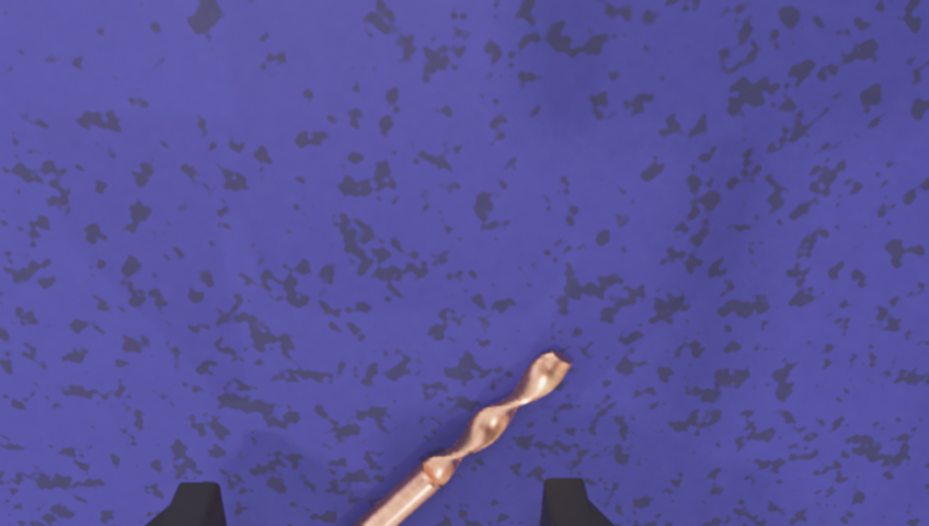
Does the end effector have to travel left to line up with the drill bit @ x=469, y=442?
Nope
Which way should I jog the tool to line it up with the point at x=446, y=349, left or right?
Right
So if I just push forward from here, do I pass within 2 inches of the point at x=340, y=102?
Nope
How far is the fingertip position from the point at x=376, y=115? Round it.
3 inches
